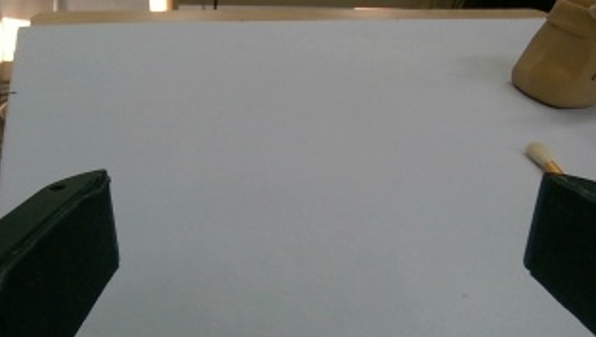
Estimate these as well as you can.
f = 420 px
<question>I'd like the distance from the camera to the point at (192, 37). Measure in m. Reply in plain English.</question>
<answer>The depth is 0.379 meters.</answer>
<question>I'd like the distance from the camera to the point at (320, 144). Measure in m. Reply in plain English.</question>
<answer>The depth is 0.269 meters.</answer>
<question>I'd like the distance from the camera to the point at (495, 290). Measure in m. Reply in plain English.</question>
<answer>The depth is 0.195 meters.</answer>
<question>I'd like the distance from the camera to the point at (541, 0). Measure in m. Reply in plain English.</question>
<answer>The depth is 1.434 meters.</answer>
